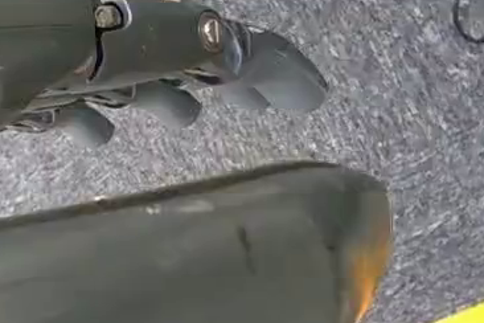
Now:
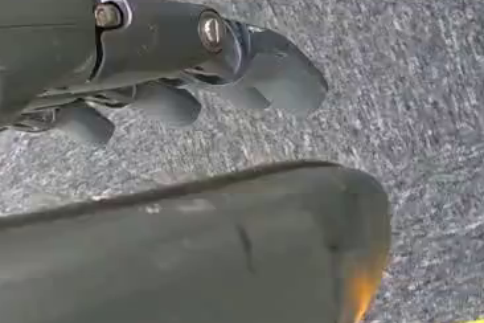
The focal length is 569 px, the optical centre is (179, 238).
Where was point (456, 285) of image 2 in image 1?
[430, 283]
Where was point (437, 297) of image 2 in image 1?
[414, 297]
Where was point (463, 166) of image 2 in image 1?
[416, 171]
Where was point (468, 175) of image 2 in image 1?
[422, 179]
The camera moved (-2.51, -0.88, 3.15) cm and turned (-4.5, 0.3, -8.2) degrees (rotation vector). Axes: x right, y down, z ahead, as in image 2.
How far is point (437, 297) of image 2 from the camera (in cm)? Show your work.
Match in image 1: (414, 297)
Lens distortion: small
Corrected for the turn = (414, 297) rotated by (4.5, -0.3, 8.2) degrees = (401, 285)
Shift in x = 401 - 437 = -36 px
Pixels from centre = 401 - 179 = 222 px
Depth = (focal length * move right - pixels from centre * move ahead) / shift = (569 * (-2.51) - 222 * 3.15) / (-36) = (-1428.19 - 699.3) / (-36) = -2127.49 / (-36) = 59.1 cm
